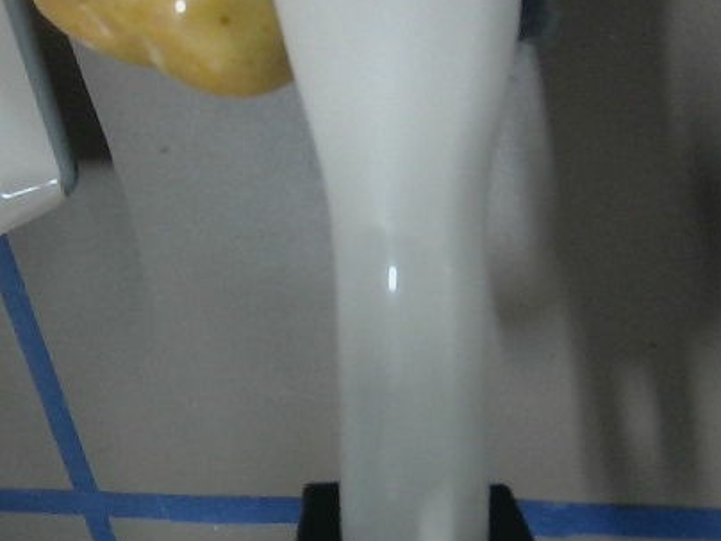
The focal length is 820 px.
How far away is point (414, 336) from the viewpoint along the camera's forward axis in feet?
0.390

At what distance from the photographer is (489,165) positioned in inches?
4.72

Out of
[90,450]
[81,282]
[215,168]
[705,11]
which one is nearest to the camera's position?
[705,11]

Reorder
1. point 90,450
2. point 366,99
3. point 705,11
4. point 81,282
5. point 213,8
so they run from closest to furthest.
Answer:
1. point 366,99
2. point 213,8
3. point 705,11
4. point 81,282
5. point 90,450

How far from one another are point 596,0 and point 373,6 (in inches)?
2.90

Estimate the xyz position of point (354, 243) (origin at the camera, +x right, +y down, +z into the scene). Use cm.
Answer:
(-0.1, -0.4, 12.1)

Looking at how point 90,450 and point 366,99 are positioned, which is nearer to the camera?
point 366,99

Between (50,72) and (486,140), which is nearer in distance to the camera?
(486,140)

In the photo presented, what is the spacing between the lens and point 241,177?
0.205 meters

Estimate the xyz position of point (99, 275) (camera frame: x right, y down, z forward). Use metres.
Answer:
(-0.074, 0.001, 0.233)

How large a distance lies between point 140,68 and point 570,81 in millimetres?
104

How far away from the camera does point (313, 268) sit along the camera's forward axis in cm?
21.0

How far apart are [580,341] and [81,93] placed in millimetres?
139

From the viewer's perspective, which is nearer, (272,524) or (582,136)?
(582,136)

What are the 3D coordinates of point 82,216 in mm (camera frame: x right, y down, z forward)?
(-76, -15, 226)

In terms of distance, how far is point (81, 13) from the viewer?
0.475ft

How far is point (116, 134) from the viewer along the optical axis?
0.212 meters

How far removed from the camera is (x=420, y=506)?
0.406 feet

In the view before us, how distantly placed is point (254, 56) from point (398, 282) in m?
0.053

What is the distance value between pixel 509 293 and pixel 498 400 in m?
0.030

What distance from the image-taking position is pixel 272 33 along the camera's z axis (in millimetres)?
141

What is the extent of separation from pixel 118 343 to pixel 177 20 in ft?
0.419

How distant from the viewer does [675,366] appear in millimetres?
190
